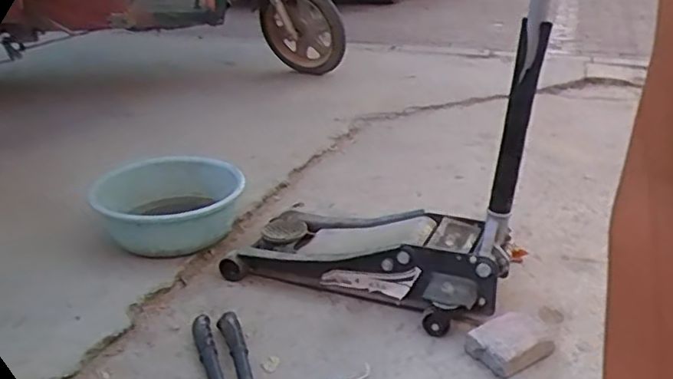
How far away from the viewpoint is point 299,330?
1.205 metres

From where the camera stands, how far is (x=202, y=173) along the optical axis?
156.9 cm

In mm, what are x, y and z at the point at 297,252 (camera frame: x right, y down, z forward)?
(-85, 137, 1351)

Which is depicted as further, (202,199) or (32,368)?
(202,199)

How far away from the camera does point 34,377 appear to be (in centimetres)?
100.3

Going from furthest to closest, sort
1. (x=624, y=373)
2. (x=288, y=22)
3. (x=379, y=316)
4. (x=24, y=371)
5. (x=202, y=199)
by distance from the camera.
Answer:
(x=288, y=22) → (x=202, y=199) → (x=379, y=316) → (x=24, y=371) → (x=624, y=373)

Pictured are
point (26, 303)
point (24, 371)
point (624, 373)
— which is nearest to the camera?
point (624, 373)

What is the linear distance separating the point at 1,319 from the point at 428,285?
76.5 centimetres

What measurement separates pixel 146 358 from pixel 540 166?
1.365m

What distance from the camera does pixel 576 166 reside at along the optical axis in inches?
74.70

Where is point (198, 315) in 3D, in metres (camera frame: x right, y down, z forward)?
(-0.267, 0.245, 1.192)

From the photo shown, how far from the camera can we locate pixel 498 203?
1.181m

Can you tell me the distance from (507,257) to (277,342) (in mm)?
478

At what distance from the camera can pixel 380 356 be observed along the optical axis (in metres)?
1.122

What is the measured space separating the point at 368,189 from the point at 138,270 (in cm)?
77.9

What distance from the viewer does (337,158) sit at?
6.744 feet

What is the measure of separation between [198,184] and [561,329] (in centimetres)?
92.6

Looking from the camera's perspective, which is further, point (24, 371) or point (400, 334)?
point (400, 334)

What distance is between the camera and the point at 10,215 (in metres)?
1.429

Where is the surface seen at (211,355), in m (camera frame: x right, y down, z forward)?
(-0.221, 0.292, 1.082)

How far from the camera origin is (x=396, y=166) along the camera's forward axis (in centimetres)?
197.3

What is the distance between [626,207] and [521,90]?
0.862m

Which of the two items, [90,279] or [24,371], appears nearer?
[24,371]
